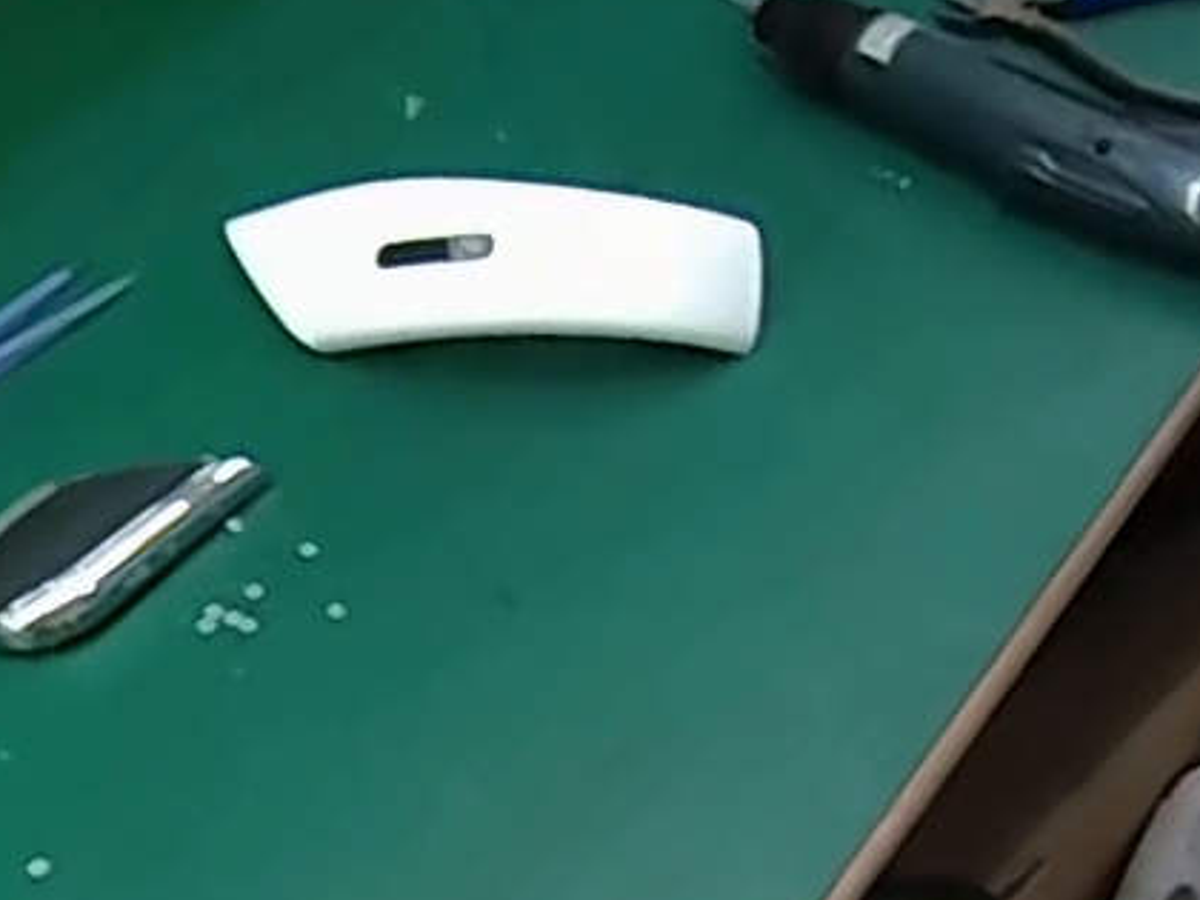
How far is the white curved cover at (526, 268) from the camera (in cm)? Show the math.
Opposite edges: (239, 264), (764, 264)
Actual size ≈ 15.9 cm
Size in pixels = 764 − 239 = 525 px
Focal length ≈ 1680 px
Distance from the camera = focal length × actual size / size in pixels = 1680 × 15.9 / 525 = 50.9 cm
